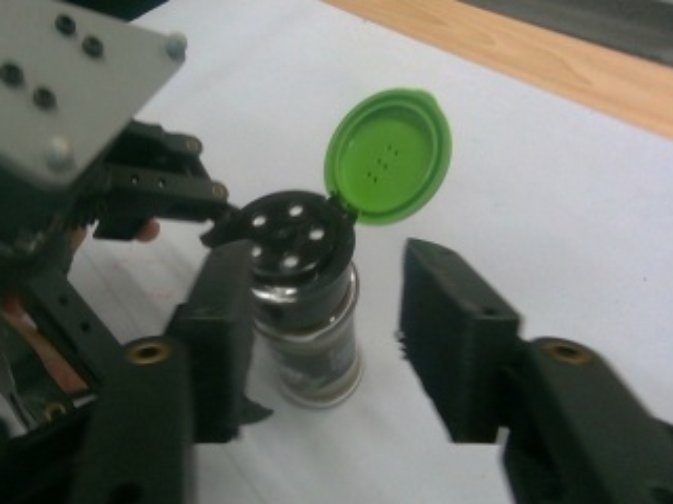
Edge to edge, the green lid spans 0.037 metres.
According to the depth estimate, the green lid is 0.136 metres from the camera.
